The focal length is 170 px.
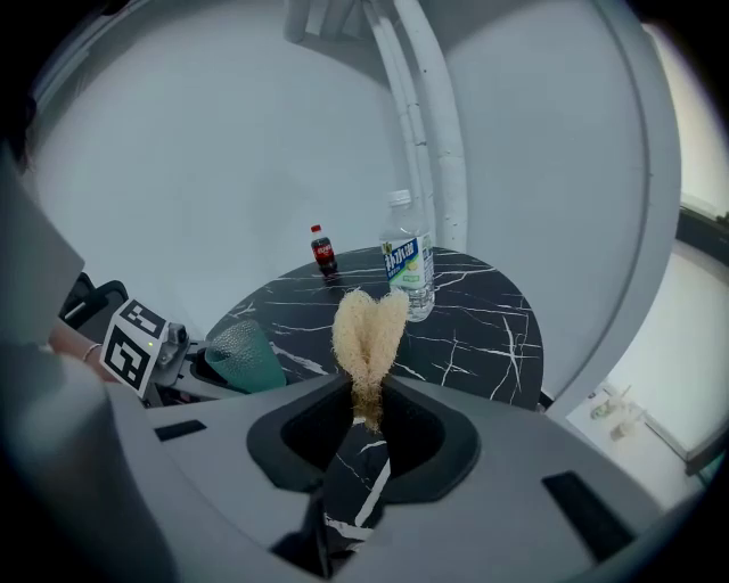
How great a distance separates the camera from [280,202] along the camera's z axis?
0.726 metres

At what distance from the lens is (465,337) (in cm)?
22.4

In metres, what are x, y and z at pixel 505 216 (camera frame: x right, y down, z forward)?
(0.499, -0.265, 0.495)

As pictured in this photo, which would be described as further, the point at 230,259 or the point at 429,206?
the point at 230,259

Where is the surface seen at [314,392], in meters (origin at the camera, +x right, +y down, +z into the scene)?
(-0.026, 0.051, 0.076)

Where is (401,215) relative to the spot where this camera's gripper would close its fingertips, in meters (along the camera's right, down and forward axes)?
(0.052, -0.151, 0.107)

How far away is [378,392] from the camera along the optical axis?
9.3 centimetres

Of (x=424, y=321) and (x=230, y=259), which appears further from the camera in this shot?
(x=230, y=259)

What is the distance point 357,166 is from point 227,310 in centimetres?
105.6

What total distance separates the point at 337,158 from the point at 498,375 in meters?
0.997

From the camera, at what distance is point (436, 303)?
1.009 ft

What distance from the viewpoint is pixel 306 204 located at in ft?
2.543

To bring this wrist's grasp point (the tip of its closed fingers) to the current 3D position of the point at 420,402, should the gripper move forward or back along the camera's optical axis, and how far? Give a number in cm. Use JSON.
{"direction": "back", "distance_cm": 4.1}

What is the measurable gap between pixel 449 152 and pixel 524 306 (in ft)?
1.634

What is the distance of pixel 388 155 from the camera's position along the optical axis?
798 millimetres

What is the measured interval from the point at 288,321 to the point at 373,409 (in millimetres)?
322

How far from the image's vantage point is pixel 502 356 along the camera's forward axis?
178 mm

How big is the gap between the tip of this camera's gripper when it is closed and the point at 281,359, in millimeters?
219

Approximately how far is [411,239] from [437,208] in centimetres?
48.8

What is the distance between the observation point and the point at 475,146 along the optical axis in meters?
0.418

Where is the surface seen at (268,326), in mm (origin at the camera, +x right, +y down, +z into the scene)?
(-227, 84, 361)

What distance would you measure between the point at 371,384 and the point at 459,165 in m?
0.637

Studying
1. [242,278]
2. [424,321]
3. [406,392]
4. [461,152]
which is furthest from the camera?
[242,278]

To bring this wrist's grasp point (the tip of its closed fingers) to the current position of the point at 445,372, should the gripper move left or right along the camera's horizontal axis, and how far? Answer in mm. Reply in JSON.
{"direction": "right", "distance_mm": 103}

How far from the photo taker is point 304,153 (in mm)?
671

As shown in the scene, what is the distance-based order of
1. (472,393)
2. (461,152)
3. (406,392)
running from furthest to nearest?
1. (461,152)
2. (472,393)
3. (406,392)

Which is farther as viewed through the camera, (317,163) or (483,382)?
(317,163)
